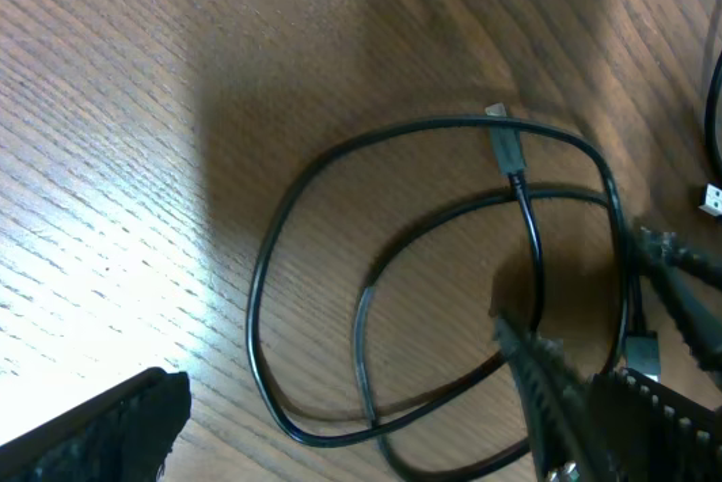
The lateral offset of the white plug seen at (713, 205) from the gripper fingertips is 15.8 centimetres right.
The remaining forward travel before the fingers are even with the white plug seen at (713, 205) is 12.9 centimetres.
